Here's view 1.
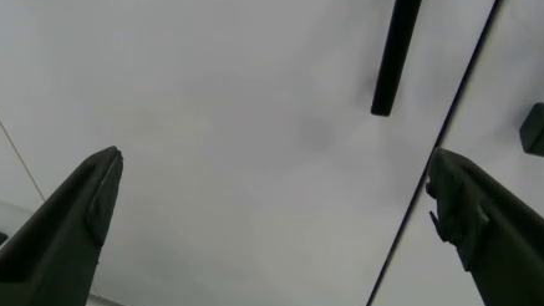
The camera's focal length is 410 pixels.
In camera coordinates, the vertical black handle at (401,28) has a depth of 19.6cm.
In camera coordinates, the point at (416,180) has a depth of 26.2cm.
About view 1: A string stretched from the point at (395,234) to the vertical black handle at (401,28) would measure 16.3cm.
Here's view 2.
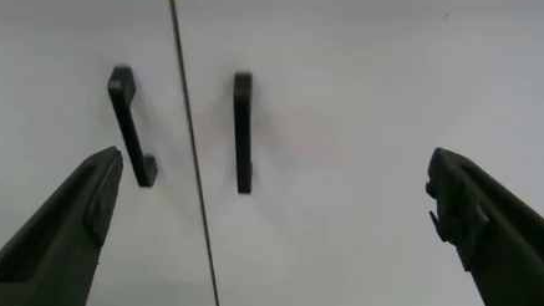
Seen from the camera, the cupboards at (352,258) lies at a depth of 40.3cm.
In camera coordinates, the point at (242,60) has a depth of 24.5cm.
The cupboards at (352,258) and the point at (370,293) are 7.8cm apart.
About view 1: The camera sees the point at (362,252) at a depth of 32.9cm.
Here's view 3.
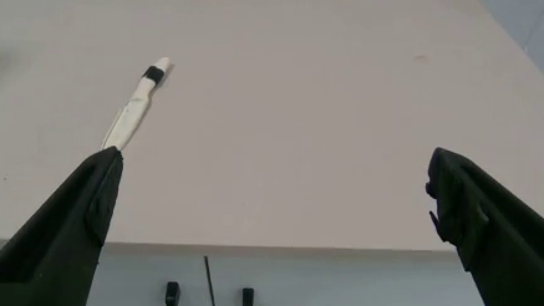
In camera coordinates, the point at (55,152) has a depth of 42.4cm.
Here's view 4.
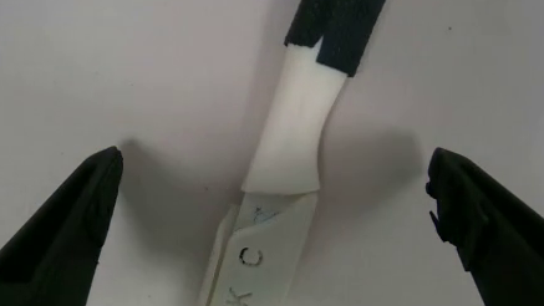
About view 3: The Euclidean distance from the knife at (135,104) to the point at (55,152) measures 10.6cm.
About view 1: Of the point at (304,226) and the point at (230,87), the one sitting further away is the point at (304,226).
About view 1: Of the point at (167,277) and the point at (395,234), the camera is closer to the point at (395,234).
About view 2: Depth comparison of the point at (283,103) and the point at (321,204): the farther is the point at (321,204).
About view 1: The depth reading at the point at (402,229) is 30.3cm.
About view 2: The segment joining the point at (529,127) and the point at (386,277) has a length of 21.6cm.
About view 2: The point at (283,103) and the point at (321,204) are 11.3cm apart.
